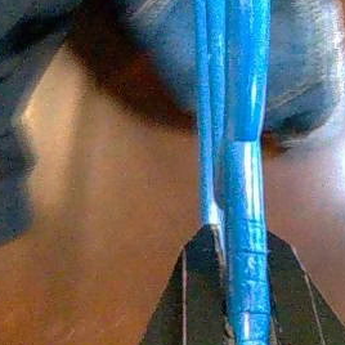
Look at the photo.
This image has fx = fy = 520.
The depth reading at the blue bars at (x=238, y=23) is 7.7 cm.
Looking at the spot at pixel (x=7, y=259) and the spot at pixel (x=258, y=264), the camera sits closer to the spot at pixel (x=258, y=264).
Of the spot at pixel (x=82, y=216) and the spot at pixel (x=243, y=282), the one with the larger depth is the spot at pixel (x=82, y=216).
